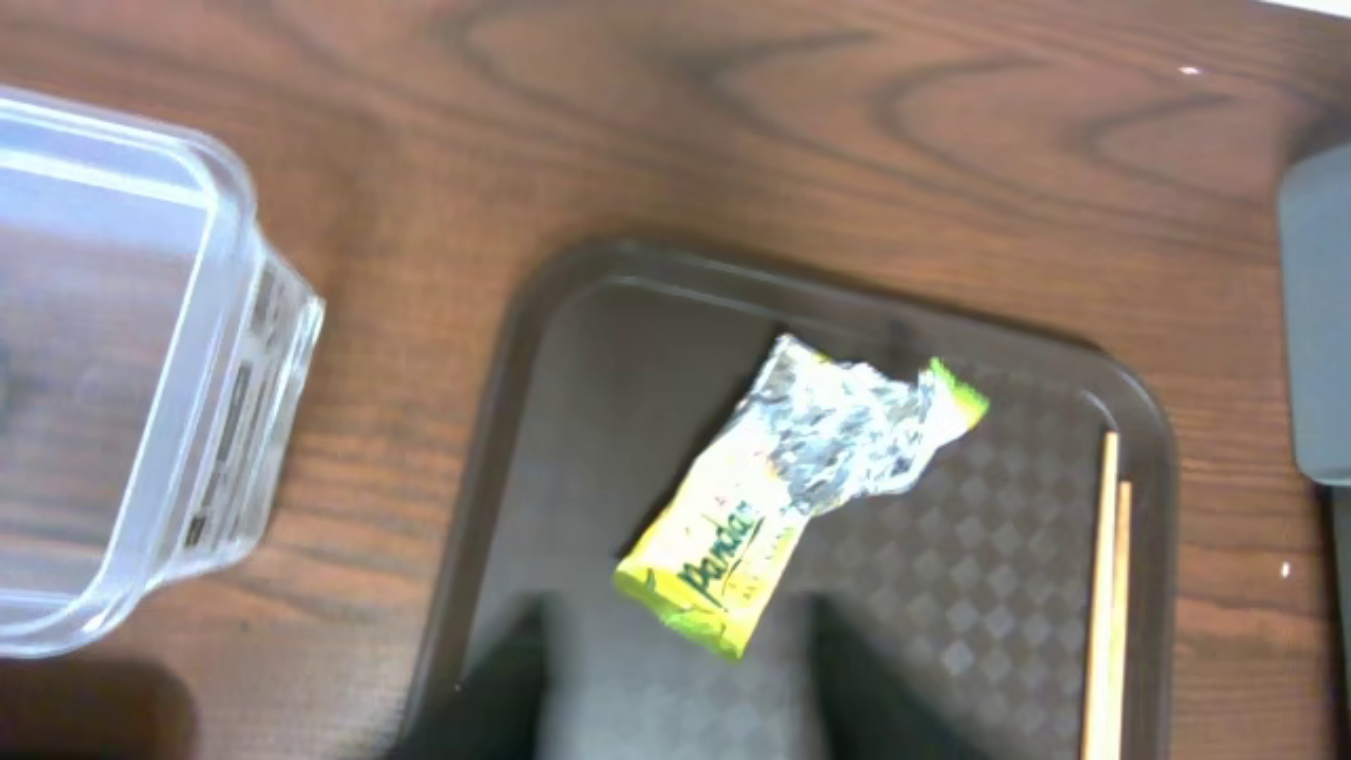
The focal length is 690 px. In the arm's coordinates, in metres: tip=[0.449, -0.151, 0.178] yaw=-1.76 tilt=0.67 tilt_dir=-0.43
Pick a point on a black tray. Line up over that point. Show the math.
Black tray: pixel (644, 324)
Going straight down, the gripper lands at: (588, 552)
Offset right in the image ~ 0.020 m
Offset up in the image ~ 0.096 m
Image right, in the arm's axes = (cos(yaw), sin(yaw)) = (cos(-1.76), sin(-1.76)) = (-0.188, -0.982)
Image up, in the arm's axes = (-sin(yaw), cos(yaw)) = (0.982, -0.188)
Move = offset right * image right + offset up * image up = 0.020 * (-0.188, -0.982) + 0.096 * (0.982, -0.188) = (0.091, -0.038) m
New position = tip + move = (0.449, -0.151) + (0.091, -0.038) = (0.540, -0.189) m
Distance to move = sqrt(0.091**2 + (-0.038)**2) = 0.099 m
Lined up to begin with (within 0.02 m)? 0.099 >= 0.02, so no
